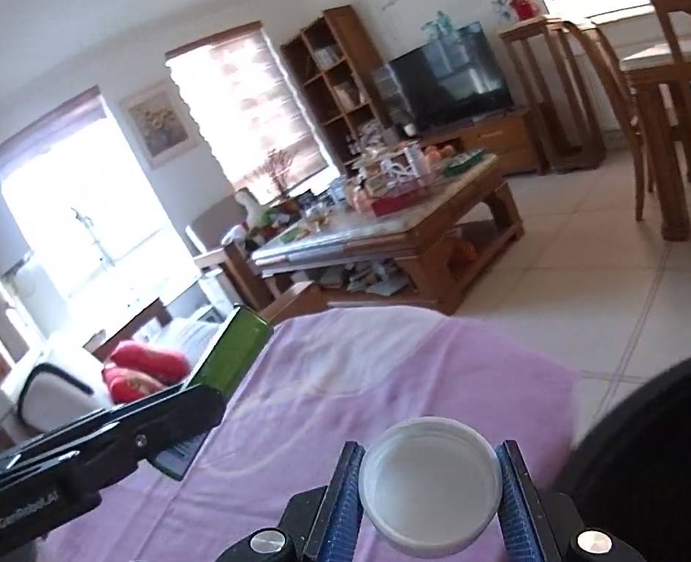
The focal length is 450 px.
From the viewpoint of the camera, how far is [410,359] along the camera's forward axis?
13.93 inches

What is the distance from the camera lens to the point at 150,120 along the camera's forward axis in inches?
140.73

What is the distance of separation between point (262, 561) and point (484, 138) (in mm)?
3423

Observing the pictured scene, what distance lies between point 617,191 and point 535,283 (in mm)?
949

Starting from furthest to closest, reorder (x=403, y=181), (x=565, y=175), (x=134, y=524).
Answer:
1. (x=565, y=175)
2. (x=403, y=181)
3. (x=134, y=524)

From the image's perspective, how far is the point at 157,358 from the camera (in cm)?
178.9

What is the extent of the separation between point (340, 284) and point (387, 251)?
71.5 centimetres

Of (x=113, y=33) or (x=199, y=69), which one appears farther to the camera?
(x=199, y=69)

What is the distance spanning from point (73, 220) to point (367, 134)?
8.940 feet

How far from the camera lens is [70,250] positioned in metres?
3.187

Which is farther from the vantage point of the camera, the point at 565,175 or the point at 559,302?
the point at 565,175

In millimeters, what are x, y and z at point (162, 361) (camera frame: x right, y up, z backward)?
(-784, -310, -1792)

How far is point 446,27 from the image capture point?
332.1 centimetres

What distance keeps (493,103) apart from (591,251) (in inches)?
73.00

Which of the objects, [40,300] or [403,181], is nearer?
[403,181]

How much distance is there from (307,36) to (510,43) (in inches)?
83.24

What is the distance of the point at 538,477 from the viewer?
7.71 inches

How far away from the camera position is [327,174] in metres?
4.468

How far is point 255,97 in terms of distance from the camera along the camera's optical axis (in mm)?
4158

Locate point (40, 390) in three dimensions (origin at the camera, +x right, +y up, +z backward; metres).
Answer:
(-0.802, -0.236, -0.951)

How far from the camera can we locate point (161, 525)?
1.107ft

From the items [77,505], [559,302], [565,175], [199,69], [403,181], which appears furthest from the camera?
[199,69]

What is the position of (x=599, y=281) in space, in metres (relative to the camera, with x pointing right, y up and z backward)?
(0.961, 0.025, -1.543)
